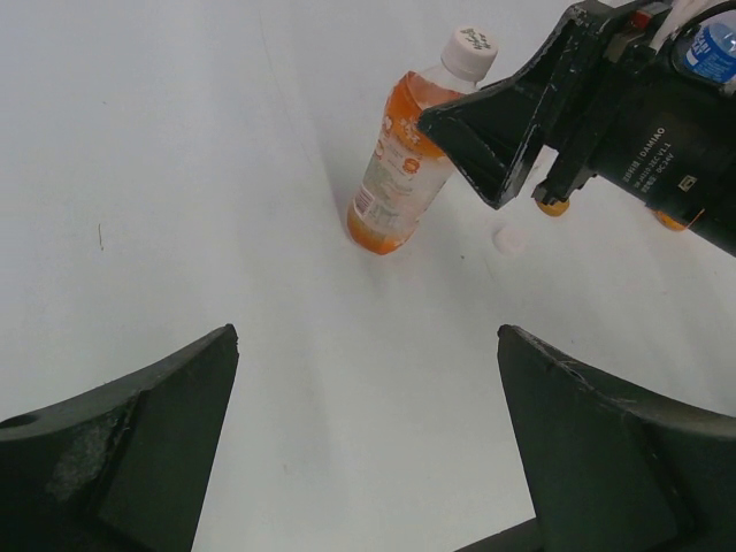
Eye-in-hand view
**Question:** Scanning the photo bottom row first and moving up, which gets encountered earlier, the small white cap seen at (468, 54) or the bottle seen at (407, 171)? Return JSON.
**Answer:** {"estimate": "the bottle"}

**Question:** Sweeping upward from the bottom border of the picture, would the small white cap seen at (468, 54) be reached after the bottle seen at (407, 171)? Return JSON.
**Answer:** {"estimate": "yes"}

